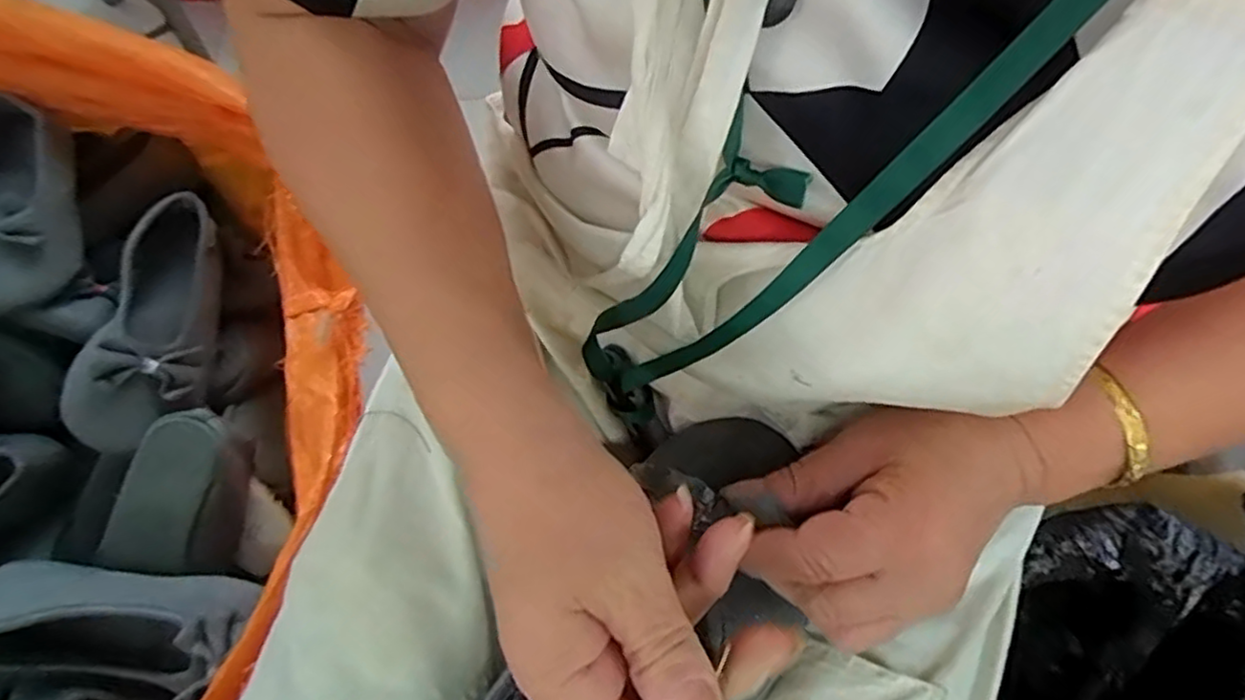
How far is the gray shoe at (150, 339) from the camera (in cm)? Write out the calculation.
Opposite edges: (201, 200), (90, 448)
Real size across the line of sight ≈ 23.1 cm
Size in pixels = √((201 − 90)² + (448 − 200)²) = 272 px
Focal length ≈ 680 px
Depth = focal length × real size / size in pixels = 680 × 23.1 / 272 = 57.8 cm
